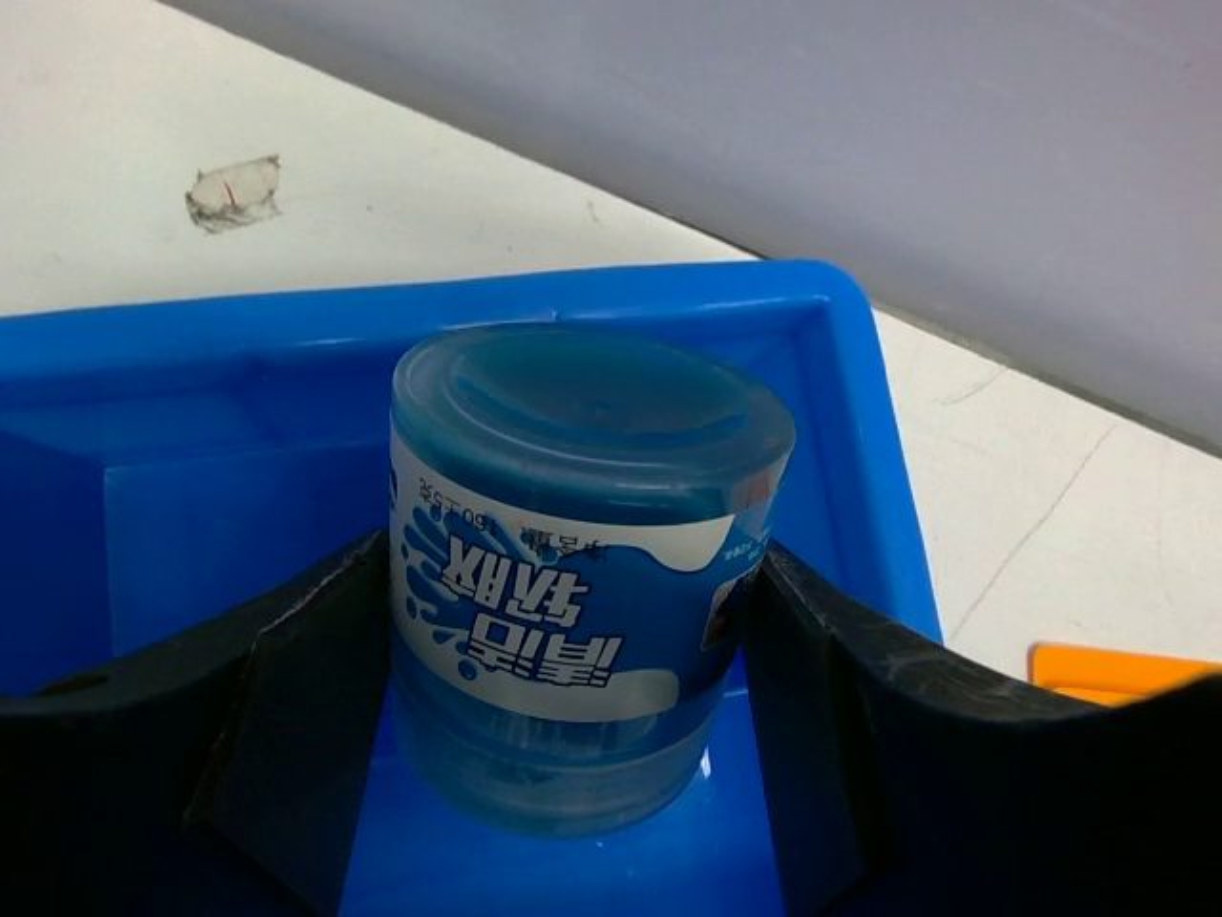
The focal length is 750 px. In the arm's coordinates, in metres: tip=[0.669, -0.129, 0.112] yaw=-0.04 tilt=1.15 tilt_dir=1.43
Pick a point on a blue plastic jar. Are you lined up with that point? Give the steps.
Blue plastic jar: pixel (587, 472)
Where the gripper would land, going straight down: (569, 550)
Offset right in the image ≈ -0.009 m, ignoring height (the point only appears right of the landing spot because of the viewpoint)
Offset up in the image ≈ 0.001 m
Image right, in the arm's axes = (cos(yaw), sin(yaw)) = (cos(-0.04), sin(-0.04)) = (0.999, -0.040)
Image up, in the arm's axes = (-sin(yaw), cos(yaw)) = (0.040, 0.999)
Move = offset right × image right + offset up × image up = -0.009 × (0.999, -0.040) + 0.001 × (0.040, 0.999) = (-0.009, 0.001) m
Goal = tip + move = (0.669, -0.129) + (-0.009, 0.001) = (0.660, -0.128) m
Length of the move = √((-0.009)² + 0.001²) = 0.009 m
Lined up (within 0.02 m)? 0.009 < 0.02, so yes
